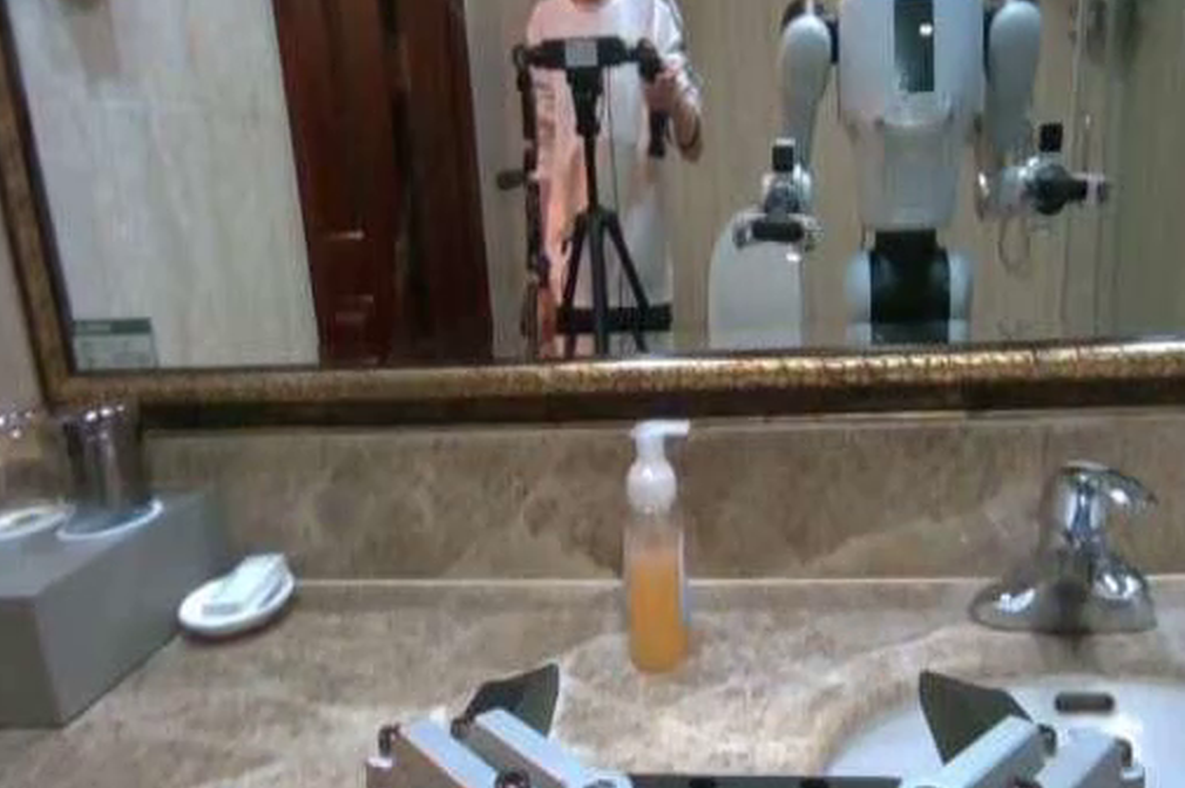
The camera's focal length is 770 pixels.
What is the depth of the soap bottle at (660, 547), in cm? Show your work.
Actual size ~ 5.1 cm
Edge pixels: (625, 547), (681, 547)
Apparent size = 681 - 625 = 56 px
Depth = focal length * actual size / apparent size = 770 * 5.1 / 56 = 70.1 cm
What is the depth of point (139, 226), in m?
1.08
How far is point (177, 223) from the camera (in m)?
1.15
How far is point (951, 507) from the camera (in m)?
0.78
